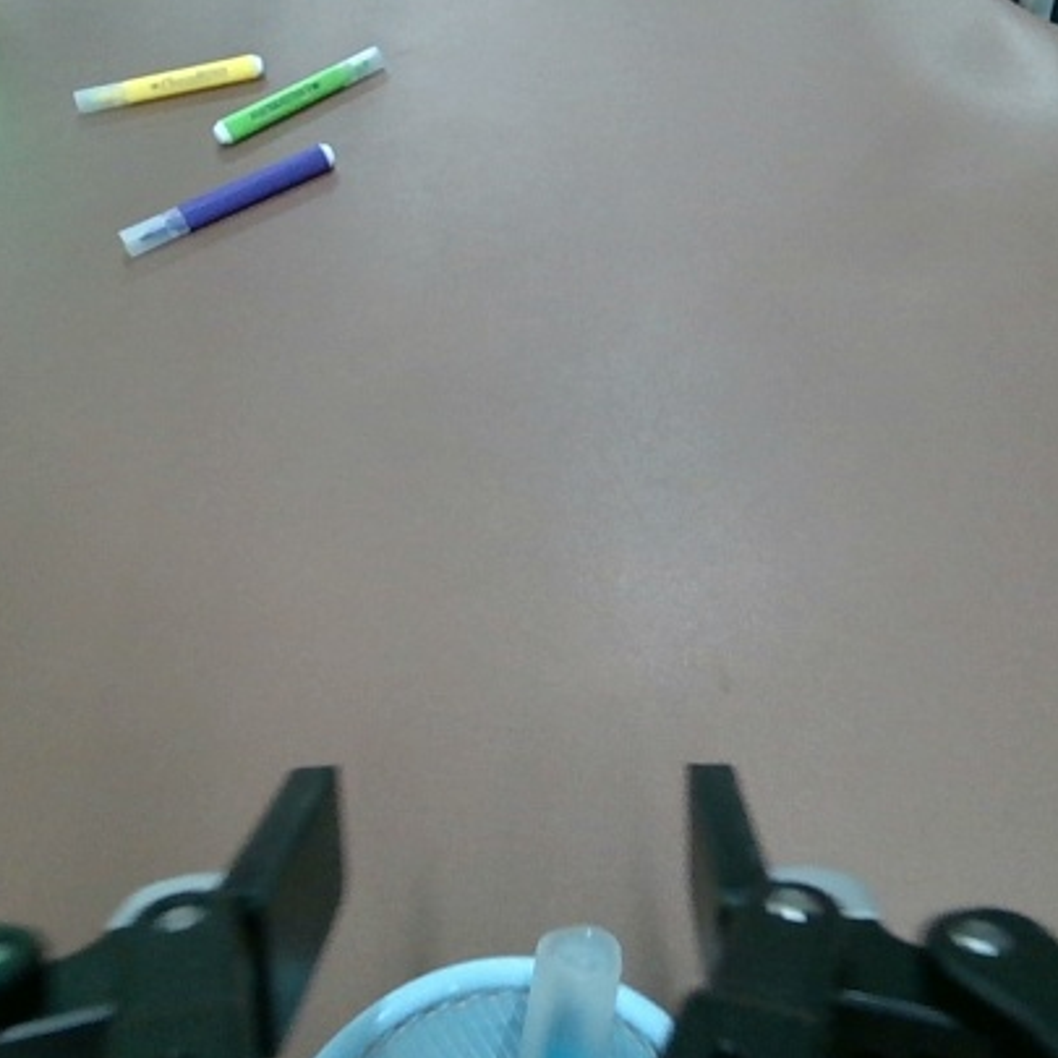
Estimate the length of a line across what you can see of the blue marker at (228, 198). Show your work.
Real size ≈ 13.1 cm
Edges: (123, 245), (334, 152)
Size in the image = √((334 - 123)² + (245 - 152)²) = 231 px
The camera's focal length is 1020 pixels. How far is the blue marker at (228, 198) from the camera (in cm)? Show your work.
Depth = focal length · real size / size in the image = 1020 · 13.1 / 231 = 57.8 cm
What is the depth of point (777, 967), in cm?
10.1
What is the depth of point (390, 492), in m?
0.411
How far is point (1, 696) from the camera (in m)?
0.360
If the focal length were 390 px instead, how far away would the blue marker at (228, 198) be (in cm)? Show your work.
Depth = focal length · real size / size in the image = 390 · 13.1 / 231 = 22.1 cm
